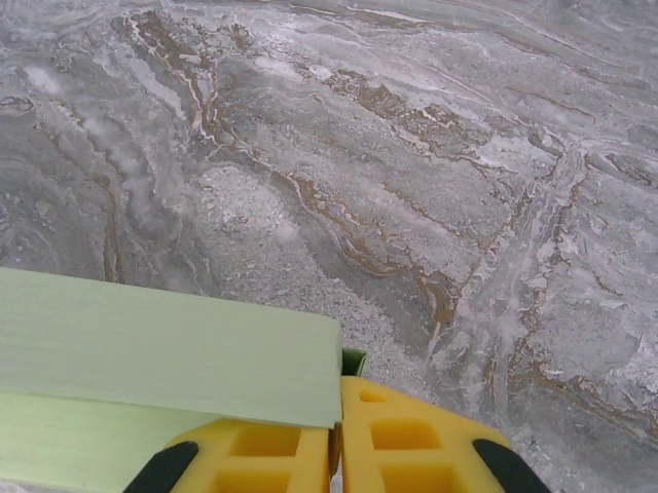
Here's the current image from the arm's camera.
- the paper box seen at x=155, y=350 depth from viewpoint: 8.0 centimetres
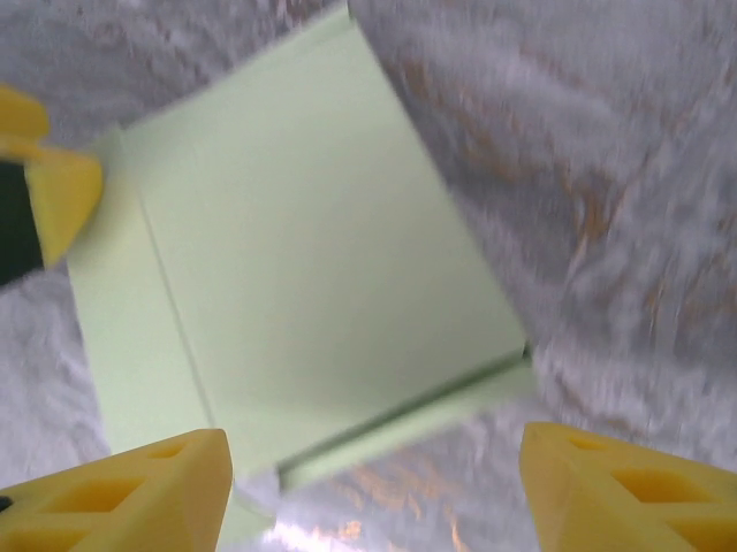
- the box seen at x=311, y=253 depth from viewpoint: 15.0 centimetres
